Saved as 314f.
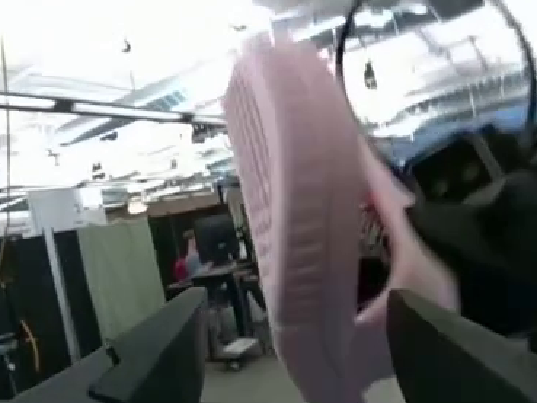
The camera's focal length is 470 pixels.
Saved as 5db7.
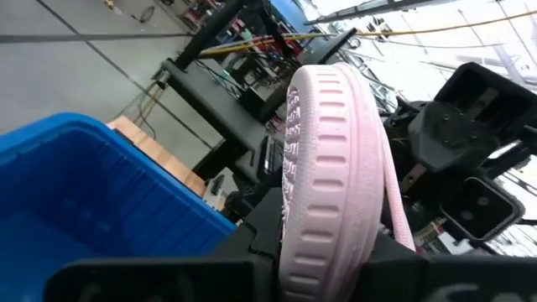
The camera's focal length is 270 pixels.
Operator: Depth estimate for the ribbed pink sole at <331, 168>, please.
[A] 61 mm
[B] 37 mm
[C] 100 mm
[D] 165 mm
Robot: A
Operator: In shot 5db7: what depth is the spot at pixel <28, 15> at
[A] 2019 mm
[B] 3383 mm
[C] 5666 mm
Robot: A
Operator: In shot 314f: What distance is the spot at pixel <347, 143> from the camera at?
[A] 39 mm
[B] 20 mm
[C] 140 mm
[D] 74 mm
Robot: C
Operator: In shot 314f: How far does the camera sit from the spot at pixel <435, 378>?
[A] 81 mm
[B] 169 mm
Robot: A
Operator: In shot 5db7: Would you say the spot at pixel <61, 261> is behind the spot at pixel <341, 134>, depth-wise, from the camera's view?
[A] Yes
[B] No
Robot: A
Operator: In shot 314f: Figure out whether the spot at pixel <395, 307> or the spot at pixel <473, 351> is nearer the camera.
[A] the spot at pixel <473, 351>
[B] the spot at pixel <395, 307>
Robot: A
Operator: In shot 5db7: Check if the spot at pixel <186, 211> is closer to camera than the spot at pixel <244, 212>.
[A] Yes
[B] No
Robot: A
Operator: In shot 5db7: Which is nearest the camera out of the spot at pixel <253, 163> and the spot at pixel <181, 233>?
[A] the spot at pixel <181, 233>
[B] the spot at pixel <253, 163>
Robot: A
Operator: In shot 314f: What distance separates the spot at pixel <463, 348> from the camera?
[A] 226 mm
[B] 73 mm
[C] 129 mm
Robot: B
